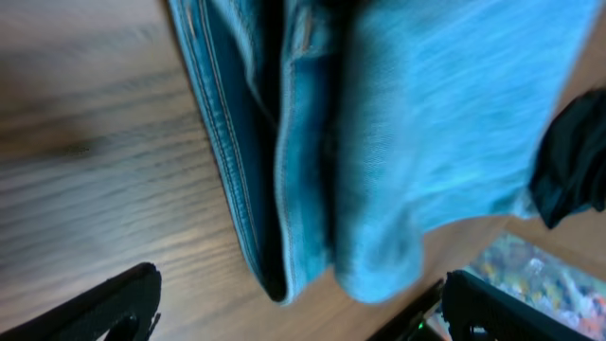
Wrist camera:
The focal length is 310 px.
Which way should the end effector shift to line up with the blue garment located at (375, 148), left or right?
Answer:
Right.
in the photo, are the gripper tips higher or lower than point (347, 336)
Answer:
Higher.
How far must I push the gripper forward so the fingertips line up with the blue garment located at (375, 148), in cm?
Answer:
4.2 centimetres.
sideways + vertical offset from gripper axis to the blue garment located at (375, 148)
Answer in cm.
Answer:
Right by 2.9 centimetres and up by 2.7 centimetres.
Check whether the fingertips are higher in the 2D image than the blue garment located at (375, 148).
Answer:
No.
